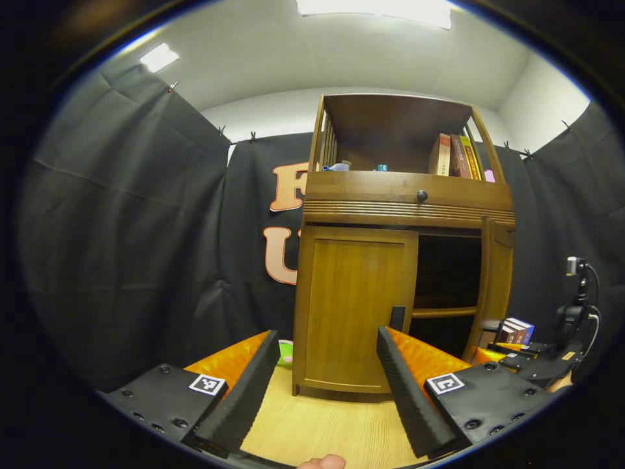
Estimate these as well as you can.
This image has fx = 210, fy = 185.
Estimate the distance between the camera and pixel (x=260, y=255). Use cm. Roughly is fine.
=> 110 centimeters
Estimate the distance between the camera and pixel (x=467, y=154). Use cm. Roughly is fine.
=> 55 centimeters
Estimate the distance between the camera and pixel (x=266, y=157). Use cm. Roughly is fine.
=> 121 centimeters
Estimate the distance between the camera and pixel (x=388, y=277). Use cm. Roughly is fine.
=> 45 centimeters
